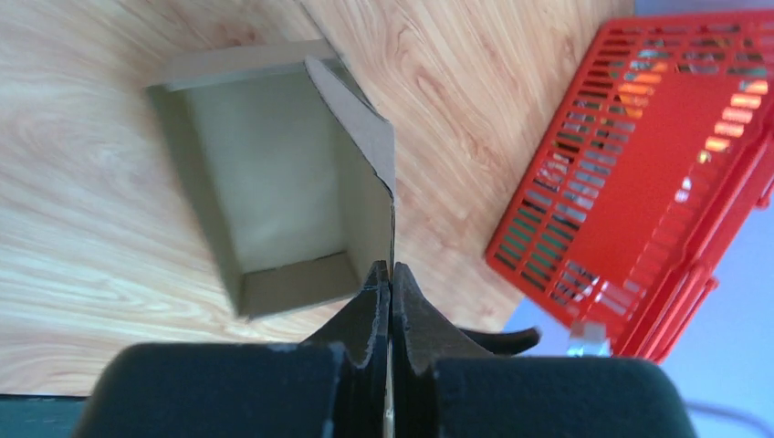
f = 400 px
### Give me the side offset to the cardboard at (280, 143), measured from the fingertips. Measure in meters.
0.084 meters left.

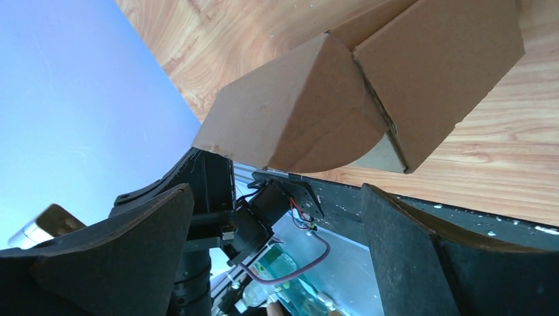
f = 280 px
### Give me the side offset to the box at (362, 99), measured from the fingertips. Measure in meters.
0.035 meters right.

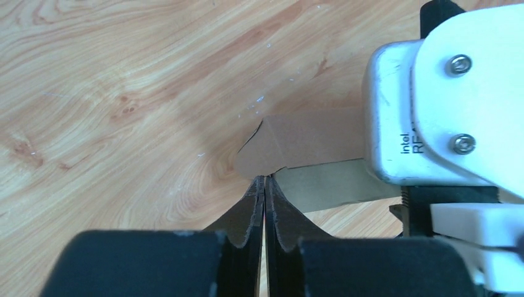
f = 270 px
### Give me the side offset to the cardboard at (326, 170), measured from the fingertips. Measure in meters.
0.042 meters right.

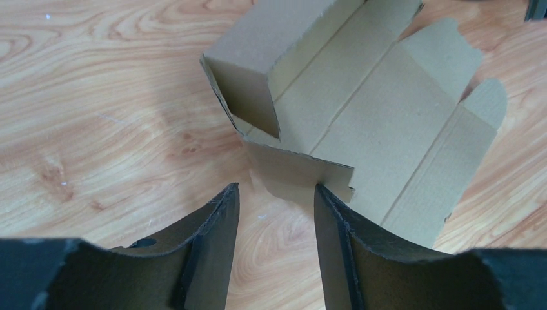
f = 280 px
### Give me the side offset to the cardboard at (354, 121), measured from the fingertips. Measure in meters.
0.070 meters right.

